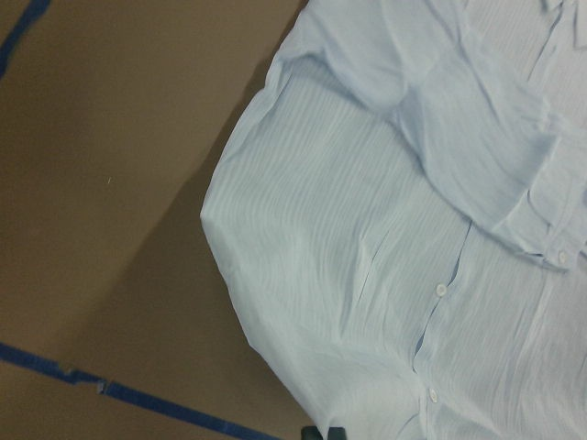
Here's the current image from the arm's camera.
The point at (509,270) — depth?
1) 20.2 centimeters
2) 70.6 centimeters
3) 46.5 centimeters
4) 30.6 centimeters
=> 3
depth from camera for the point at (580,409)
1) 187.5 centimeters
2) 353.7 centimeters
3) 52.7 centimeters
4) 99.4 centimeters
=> 3
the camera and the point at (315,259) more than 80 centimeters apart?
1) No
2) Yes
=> 1
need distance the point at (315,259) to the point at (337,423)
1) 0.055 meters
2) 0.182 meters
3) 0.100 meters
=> 2
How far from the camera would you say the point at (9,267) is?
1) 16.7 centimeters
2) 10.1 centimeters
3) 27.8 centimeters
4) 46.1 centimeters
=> 3
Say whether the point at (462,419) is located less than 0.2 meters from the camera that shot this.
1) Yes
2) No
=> 2
